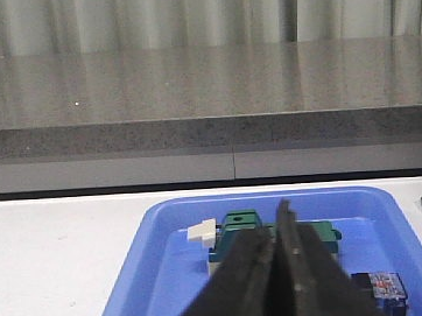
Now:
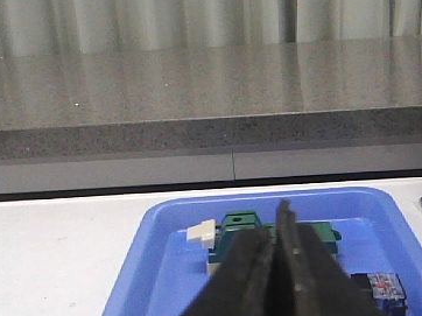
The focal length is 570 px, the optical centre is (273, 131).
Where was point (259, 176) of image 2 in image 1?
[259, 176]
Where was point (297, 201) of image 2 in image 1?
[298, 200]
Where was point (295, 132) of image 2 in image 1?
[296, 131]
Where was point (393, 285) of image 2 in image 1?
[394, 284]
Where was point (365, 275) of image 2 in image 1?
[366, 275]
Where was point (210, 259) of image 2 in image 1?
[210, 258]
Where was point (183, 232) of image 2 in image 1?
[184, 231]
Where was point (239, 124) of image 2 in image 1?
[240, 123]
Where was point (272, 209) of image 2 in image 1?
[272, 208]
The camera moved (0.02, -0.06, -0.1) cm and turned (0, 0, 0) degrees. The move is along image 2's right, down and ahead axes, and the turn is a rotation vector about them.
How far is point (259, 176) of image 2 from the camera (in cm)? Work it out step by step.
Same point in image 1: (259, 176)
Lens distortion: small
Corrected for the turn = (259, 176) rotated by (0, 0, 0) degrees = (259, 176)
Shift in x = 259 - 259 = 0 px, too small to triangulate
Depth ≈ 73.8 cm
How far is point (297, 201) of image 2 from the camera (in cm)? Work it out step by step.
Same point in image 1: (298, 200)
Lens distortion: small
Corrected for the turn = (298, 200) rotated by (0, 0, 0) degrees = (298, 200)
Shift in x = 298 - 297 = 1 px, too small to triangulate
Depth ≈ 62.7 cm
